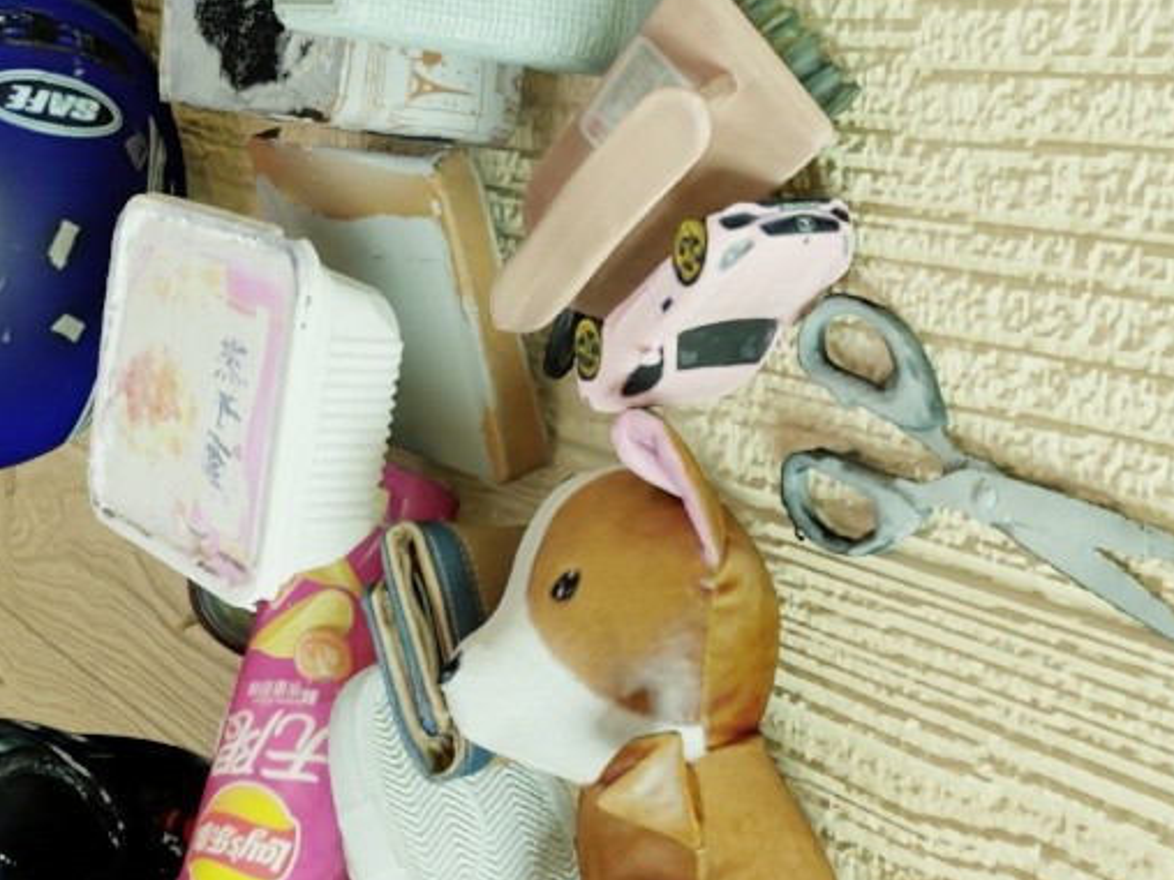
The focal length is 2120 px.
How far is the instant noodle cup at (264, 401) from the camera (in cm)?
82.4
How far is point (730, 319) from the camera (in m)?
0.648
